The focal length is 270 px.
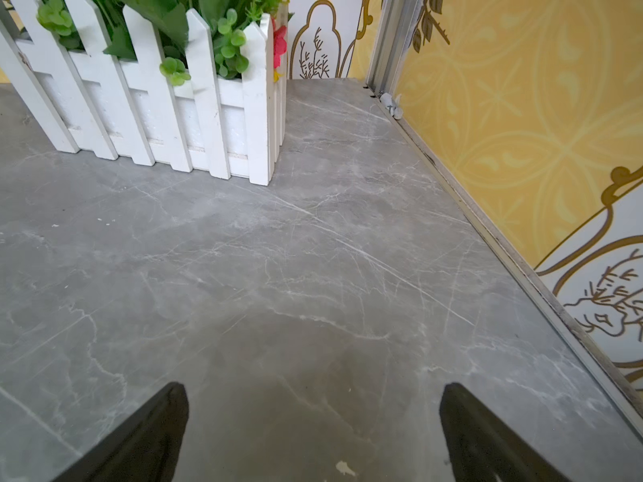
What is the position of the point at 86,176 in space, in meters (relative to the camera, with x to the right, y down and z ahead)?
(-0.212, -0.055, 0.235)

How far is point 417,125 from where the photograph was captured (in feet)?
1.319

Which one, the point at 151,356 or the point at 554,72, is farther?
the point at 554,72

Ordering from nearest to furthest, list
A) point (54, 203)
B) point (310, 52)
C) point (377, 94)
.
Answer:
point (54, 203)
point (310, 52)
point (377, 94)

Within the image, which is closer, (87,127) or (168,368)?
(168,368)

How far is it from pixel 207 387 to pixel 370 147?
29.5 cm

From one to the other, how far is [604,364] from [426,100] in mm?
328

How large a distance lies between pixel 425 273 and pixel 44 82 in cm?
34.4

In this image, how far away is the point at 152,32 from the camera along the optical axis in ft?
0.572

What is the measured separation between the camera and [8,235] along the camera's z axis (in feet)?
0.622

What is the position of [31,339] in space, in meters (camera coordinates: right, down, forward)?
(-0.174, 0.055, 0.154)

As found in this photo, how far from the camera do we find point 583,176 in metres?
0.249

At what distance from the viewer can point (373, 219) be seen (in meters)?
0.265

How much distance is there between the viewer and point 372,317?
20.2 cm

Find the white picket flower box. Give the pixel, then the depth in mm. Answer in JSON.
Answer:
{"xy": [175, 125], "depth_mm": 223}

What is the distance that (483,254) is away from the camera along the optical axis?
0.271 m

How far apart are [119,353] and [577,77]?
0.406 m

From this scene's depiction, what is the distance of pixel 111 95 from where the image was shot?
207 mm
